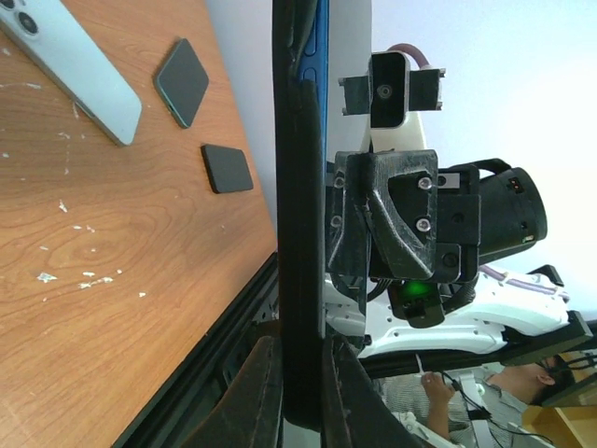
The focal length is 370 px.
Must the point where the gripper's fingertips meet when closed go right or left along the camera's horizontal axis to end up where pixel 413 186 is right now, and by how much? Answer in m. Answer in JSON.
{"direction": "right", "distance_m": 0.057}

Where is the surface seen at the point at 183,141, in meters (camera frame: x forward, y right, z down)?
(0.459, -0.141, -0.106)

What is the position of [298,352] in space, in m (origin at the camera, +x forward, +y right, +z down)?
(0.085, 0.001, 0.029)

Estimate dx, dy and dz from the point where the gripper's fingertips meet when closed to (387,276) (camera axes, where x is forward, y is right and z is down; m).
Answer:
(0.095, 0.046, -0.008)

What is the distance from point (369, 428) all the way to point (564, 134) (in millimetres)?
768

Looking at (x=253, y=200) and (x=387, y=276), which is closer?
(x=387, y=276)

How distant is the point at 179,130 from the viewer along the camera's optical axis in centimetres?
45.8

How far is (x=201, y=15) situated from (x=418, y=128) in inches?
22.35

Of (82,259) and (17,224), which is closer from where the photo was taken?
(17,224)

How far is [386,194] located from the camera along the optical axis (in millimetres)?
137

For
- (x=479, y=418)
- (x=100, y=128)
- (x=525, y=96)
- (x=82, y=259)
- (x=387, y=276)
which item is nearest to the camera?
(x=387, y=276)

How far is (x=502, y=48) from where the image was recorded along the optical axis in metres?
0.628

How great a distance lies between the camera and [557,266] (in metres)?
0.685

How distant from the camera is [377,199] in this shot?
131 mm

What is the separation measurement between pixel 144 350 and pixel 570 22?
78.9cm

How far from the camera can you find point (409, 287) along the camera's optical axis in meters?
0.304

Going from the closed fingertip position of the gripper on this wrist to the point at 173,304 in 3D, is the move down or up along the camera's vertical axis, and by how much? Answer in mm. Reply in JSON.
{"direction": "down", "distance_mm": 44}

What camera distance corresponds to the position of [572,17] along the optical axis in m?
0.599

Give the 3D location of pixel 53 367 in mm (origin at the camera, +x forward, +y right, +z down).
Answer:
(225, -151, 89)

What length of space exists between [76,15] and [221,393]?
39.5cm

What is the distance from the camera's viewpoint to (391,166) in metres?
0.143

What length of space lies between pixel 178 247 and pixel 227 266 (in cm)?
11.3

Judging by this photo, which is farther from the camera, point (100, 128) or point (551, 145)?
point (551, 145)

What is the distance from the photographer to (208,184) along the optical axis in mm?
501

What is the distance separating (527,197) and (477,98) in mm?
478

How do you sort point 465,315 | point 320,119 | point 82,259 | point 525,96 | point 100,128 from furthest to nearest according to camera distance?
point 525,96 > point 465,315 > point 100,128 > point 82,259 > point 320,119

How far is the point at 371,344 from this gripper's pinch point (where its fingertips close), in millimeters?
356
